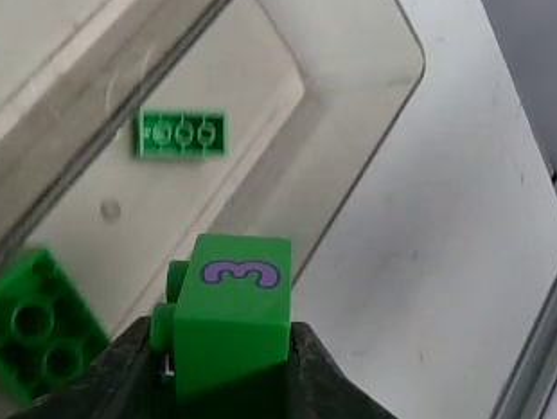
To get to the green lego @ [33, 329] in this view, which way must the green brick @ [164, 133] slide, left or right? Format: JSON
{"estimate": "left"}
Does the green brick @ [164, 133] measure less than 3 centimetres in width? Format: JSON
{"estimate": true}
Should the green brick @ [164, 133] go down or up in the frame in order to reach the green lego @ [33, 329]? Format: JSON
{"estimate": "down"}
